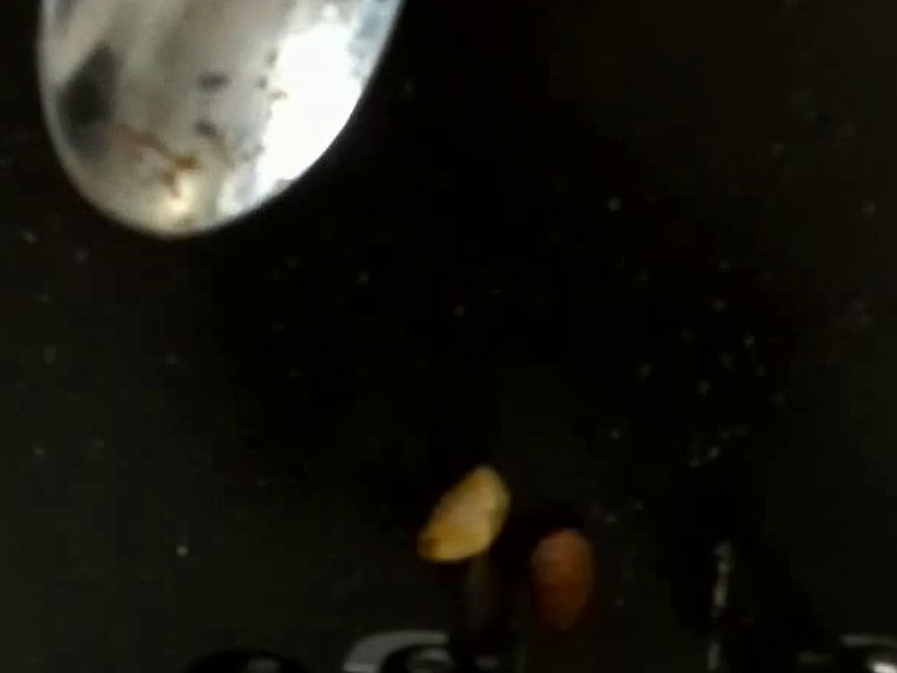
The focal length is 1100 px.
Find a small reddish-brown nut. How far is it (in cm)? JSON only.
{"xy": [562, 577], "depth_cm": 16.3}
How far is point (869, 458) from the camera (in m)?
0.16
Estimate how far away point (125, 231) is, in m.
0.13
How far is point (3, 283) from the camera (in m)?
0.14
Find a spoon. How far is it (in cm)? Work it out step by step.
Pixel: (215, 82)
Edge pixels: (39, 96), (363, 96)
Span in the image = 363 - 39 = 324 px
Actual span: about 3.2 cm
Depth = focal length * actual span / span in the image = 1100 * 3.2 / 324 = 10.9 cm
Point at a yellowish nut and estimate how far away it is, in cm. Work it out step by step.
Pixel: (464, 515)
Edge pixels: (441, 564), (495, 470)
Span in the image = sqrt((495 - 441)^2 + (564 - 470)^2) = 108 px
Actual span: about 1.5 cm
Depth = focal length * actual span / span in the image = 1100 * 1.5 / 108 = 15.3 cm
